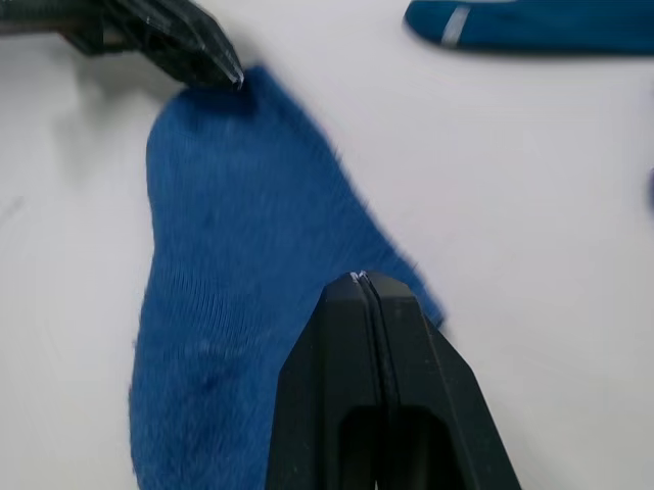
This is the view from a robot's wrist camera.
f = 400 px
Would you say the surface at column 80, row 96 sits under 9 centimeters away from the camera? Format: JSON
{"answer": false}
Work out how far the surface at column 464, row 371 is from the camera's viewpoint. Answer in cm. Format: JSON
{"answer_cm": 6.4}
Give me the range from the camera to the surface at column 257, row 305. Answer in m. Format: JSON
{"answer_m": 0.123}
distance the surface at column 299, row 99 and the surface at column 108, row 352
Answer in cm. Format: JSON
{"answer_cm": 13.9}
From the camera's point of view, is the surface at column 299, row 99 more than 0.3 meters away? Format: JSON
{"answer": false}
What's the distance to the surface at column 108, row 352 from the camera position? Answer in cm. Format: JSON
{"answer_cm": 11.4}
